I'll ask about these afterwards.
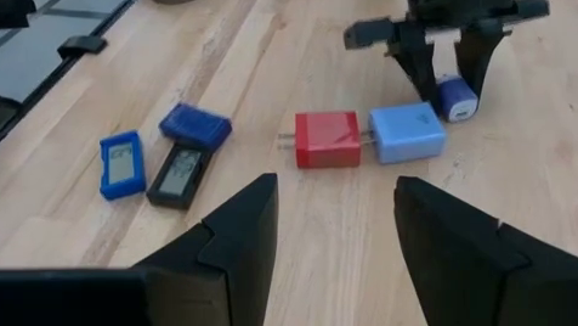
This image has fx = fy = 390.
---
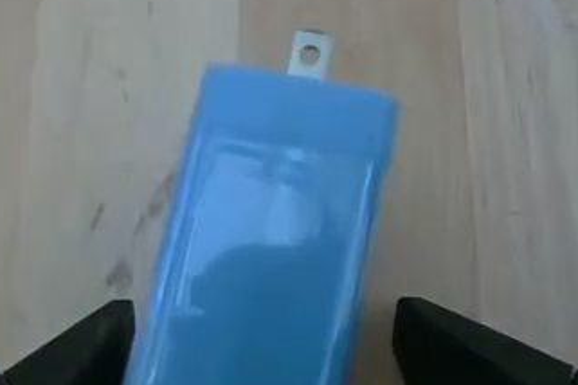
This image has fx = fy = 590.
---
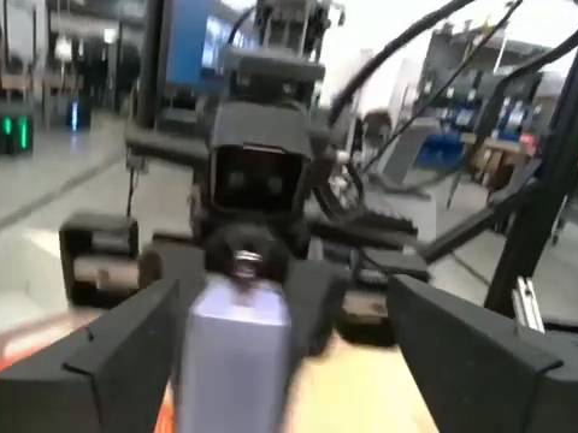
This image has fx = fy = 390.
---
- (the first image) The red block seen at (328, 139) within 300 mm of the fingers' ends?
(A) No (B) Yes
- B
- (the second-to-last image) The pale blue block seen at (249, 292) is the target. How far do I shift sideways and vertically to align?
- Left: 5 mm, up: 18 mm.
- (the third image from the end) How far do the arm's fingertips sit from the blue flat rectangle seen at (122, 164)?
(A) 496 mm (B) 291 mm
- B
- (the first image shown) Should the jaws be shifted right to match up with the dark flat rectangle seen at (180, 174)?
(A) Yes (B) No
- B
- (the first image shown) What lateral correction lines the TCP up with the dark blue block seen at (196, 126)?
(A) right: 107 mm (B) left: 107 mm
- B
